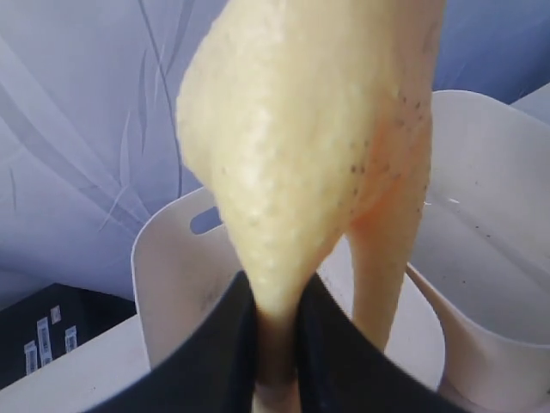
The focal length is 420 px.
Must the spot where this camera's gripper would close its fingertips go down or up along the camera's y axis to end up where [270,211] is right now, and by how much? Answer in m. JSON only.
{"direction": "up", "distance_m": 0.027}

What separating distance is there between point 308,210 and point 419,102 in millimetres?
42

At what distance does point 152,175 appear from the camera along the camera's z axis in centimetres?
55.1

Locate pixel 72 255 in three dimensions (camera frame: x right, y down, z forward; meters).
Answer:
(-0.288, 0.098, 0.610)

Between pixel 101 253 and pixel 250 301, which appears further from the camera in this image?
pixel 101 253

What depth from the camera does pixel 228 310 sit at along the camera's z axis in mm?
92

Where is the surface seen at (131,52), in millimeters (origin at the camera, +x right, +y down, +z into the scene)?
(-148, -141, 444)

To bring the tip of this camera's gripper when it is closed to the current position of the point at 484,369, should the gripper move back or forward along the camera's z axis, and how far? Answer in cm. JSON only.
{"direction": "forward", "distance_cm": 17.6}

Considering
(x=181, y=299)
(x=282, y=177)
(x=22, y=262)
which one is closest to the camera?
(x=282, y=177)

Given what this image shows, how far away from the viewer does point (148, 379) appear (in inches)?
2.62

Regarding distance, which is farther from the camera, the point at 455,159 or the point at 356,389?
the point at 455,159

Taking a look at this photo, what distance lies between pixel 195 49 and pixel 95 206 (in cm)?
24.5

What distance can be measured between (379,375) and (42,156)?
0.502 m

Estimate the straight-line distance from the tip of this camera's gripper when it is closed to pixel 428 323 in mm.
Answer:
181

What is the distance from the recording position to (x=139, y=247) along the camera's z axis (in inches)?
14.14

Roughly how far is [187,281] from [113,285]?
32.9 cm

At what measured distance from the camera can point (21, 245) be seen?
57.4 centimetres

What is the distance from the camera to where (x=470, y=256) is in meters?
0.449

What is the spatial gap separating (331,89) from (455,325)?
0.249 metres

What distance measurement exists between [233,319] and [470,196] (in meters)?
0.452

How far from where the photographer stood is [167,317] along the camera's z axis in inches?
13.56

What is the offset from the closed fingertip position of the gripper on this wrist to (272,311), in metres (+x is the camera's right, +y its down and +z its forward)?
(-0.002, -0.004, -0.024)

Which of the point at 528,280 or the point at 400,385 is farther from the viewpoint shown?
the point at 528,280

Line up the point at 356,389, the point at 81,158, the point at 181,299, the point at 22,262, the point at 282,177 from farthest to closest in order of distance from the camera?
1. the point at 22,262
2. the point at 81,158
3. the point at 181,299
4. the point at 282,177
5. the point at 356,389

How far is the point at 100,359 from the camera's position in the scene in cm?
45.4

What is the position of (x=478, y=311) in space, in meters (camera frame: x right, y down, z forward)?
(0.194, 0.119, 0.406)

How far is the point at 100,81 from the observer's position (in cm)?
45.1
